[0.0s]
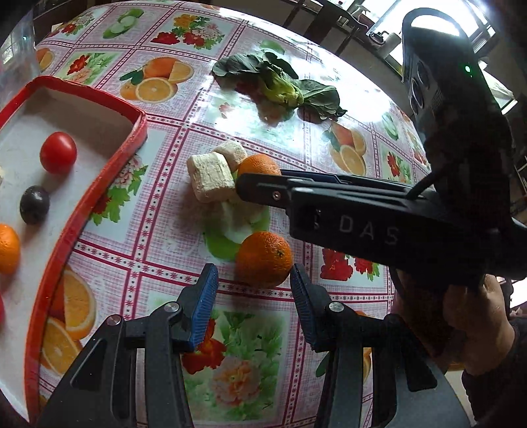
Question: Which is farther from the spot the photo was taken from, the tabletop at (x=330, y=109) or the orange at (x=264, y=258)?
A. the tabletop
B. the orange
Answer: A

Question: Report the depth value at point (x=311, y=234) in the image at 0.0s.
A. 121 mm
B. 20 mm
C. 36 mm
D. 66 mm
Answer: D

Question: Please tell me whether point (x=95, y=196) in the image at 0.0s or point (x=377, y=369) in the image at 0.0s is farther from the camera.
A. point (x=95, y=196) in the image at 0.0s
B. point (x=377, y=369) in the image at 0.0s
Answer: A

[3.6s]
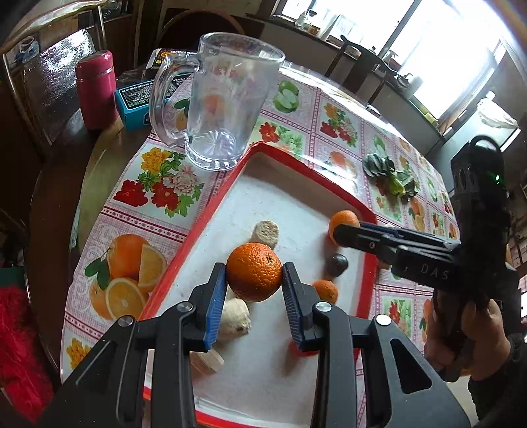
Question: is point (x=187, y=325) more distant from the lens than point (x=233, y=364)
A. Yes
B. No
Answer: B

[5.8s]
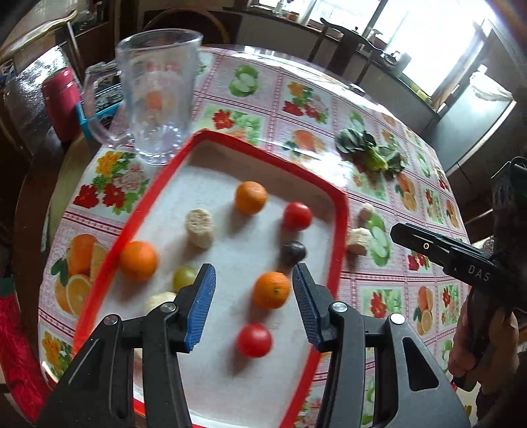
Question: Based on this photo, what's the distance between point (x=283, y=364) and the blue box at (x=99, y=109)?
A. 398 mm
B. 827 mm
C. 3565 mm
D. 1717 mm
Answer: A

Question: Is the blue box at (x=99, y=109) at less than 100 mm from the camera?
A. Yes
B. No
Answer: B

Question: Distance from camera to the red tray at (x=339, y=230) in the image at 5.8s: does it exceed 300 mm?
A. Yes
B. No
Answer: B

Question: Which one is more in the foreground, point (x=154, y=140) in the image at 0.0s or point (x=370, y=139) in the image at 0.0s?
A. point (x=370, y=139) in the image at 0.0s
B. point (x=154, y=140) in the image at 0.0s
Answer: B

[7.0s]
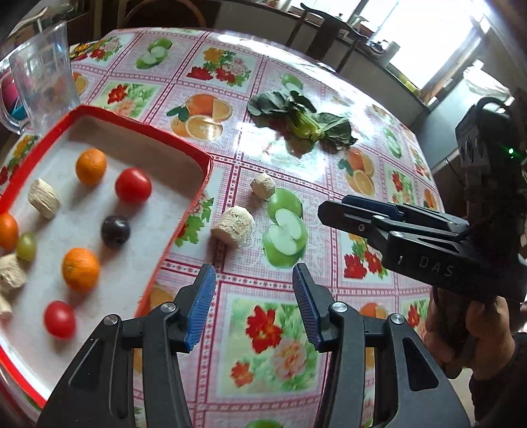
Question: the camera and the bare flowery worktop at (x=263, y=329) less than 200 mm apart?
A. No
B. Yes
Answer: B

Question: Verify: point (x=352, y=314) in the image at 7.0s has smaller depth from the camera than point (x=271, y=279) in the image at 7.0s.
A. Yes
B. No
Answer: A

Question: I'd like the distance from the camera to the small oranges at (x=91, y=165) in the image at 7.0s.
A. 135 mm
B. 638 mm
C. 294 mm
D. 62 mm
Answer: A

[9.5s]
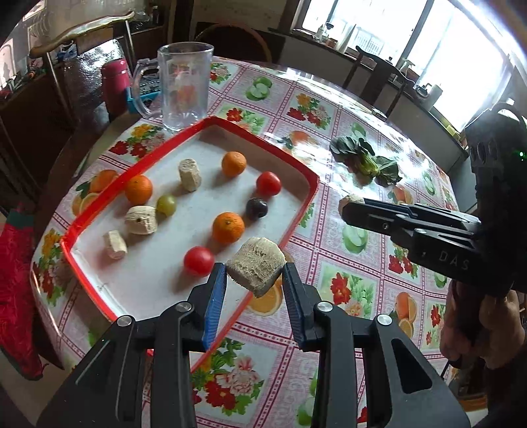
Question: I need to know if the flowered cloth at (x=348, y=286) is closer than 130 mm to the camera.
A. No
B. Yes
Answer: A

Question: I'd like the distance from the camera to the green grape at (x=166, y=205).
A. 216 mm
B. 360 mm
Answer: A

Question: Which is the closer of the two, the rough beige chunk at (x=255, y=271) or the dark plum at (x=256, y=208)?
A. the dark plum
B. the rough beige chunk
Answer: B

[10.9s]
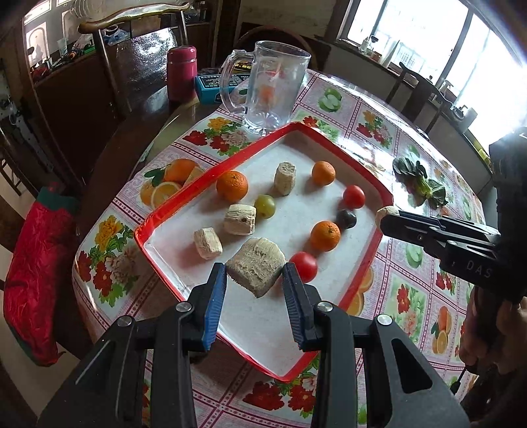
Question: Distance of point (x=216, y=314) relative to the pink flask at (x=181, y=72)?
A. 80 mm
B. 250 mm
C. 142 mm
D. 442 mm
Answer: D

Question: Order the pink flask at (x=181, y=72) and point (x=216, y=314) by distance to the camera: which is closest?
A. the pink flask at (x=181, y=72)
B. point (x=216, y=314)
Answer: B

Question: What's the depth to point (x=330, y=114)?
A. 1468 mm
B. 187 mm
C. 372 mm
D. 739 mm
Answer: C

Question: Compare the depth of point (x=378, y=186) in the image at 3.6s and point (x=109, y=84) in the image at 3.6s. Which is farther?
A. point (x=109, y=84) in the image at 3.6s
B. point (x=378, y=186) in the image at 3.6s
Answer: B

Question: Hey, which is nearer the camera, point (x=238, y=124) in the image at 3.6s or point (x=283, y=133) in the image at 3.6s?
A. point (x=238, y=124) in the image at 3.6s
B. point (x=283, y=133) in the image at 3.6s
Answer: A

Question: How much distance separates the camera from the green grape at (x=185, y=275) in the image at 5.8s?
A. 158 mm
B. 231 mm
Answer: A

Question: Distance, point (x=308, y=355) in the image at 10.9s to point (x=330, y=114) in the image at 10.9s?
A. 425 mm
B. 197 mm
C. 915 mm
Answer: A

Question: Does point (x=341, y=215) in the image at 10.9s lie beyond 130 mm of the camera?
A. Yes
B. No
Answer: A

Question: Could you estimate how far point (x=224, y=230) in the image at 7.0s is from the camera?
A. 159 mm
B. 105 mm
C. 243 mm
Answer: A

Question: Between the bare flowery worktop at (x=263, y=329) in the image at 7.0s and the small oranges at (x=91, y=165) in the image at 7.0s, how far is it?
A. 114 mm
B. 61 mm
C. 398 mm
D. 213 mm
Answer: D

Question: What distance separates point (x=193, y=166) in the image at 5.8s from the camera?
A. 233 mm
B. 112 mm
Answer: A

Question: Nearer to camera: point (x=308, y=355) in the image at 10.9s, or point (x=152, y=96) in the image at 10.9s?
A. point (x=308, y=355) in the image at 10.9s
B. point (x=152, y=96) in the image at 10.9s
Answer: A

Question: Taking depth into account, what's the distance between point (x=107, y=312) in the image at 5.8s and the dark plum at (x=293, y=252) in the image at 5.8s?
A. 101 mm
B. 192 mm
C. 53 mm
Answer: B

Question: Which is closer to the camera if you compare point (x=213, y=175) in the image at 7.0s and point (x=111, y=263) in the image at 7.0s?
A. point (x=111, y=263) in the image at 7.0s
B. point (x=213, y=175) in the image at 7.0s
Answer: A

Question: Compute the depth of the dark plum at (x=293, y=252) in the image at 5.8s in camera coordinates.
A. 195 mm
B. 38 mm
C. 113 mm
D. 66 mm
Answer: A

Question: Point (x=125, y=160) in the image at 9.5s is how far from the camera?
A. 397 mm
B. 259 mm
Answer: B

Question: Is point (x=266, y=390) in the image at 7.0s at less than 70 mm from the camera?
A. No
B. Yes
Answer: A

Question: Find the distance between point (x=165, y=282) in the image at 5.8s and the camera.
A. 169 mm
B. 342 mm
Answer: A

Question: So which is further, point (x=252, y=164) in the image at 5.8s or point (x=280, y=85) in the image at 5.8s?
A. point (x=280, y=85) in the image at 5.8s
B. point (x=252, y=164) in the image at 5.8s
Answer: A

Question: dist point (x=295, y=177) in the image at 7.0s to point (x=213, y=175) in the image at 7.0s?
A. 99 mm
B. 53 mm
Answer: A

